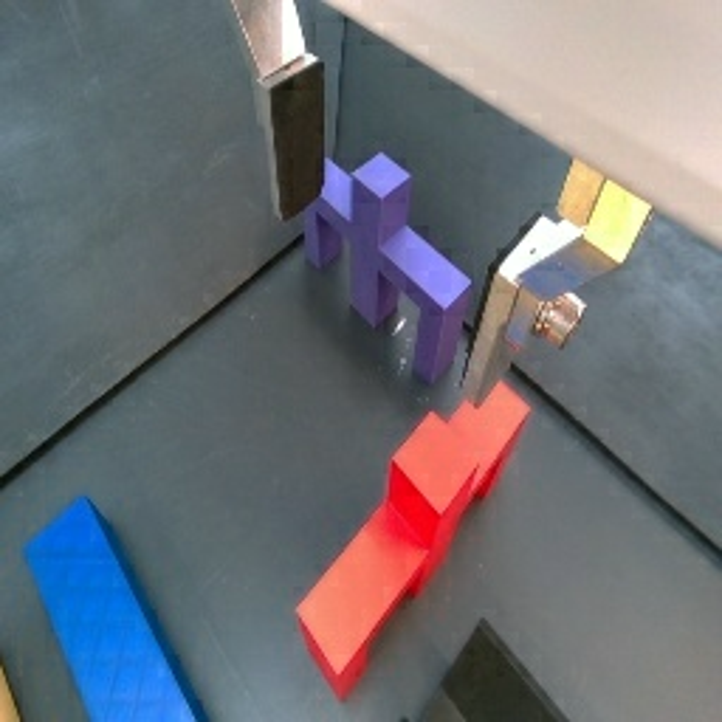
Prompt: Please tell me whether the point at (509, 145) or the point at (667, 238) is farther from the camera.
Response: point at (509, 145)

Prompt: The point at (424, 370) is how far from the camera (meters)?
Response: 0.345

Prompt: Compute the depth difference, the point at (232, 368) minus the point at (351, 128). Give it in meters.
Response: -0.081

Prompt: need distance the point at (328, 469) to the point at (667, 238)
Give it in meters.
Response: 0.253

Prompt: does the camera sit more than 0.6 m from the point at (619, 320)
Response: No

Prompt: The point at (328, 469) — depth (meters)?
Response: 0.317

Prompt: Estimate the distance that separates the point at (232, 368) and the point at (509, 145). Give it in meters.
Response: 0.255

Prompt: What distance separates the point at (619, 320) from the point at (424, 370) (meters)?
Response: 0.139

